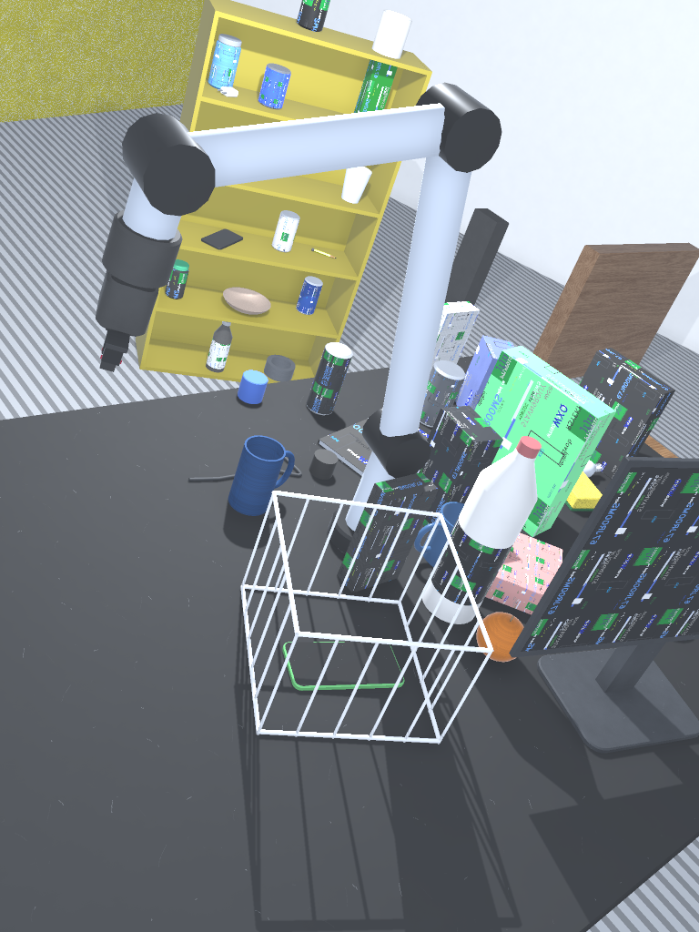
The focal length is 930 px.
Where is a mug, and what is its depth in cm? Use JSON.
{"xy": [258, 474], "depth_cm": 140.0}
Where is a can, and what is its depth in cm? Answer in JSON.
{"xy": [440, 390], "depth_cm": 178.8}
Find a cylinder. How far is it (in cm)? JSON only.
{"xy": [323, 464], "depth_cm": 156.6}
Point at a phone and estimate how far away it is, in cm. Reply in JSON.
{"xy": [341, 665], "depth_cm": 124.0}
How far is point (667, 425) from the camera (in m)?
4.058
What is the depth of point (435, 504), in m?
1.537
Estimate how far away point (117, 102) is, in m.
5.108
